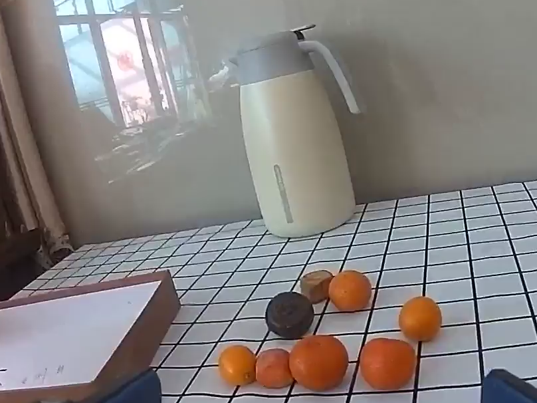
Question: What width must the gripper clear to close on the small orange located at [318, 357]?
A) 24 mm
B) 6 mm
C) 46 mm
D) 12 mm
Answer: C

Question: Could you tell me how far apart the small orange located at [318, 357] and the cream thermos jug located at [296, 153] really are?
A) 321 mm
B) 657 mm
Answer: A

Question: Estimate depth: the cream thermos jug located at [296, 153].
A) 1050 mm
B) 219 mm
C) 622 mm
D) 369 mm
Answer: C

